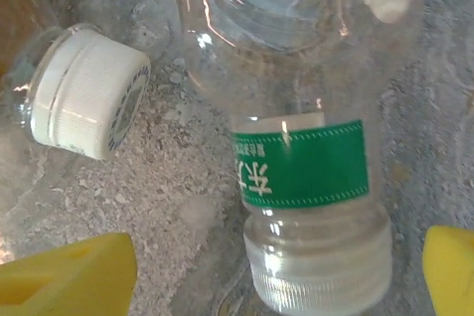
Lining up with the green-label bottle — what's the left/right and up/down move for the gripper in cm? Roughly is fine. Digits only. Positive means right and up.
0, 2
